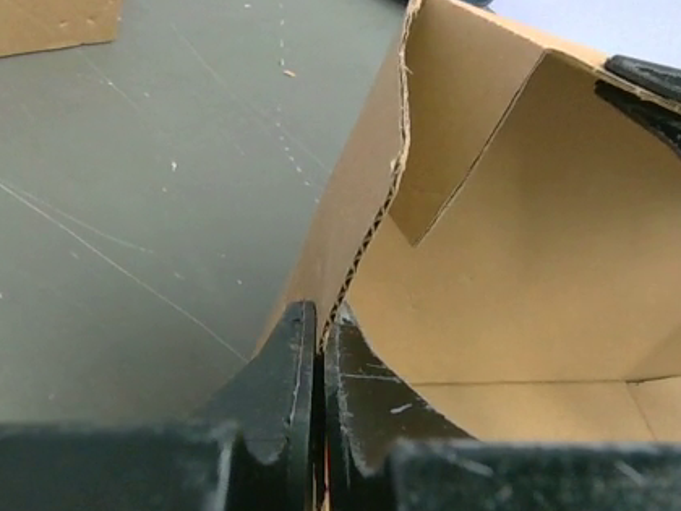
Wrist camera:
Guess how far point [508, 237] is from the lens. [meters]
0.254 meters.
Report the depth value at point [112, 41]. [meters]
0.373 meters.
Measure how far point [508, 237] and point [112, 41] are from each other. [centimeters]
26.6 centimeters.
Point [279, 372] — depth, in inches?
3.9 inches.
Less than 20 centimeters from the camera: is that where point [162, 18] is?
No.
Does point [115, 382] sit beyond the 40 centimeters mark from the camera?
No.
